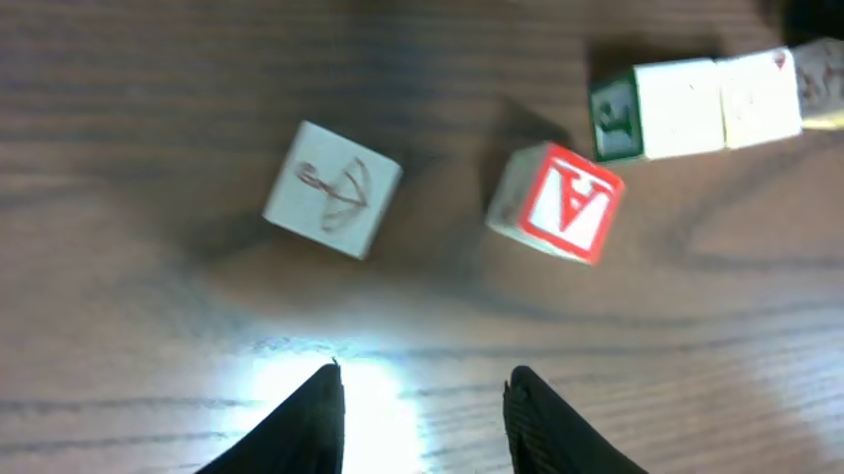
(1) Tell me if the block at 338,178 is wider than 3 inches. Yes or no?
Solution: No.
(2) Depth reading at the block at 338,178 (inches)?
Solution: 4.8
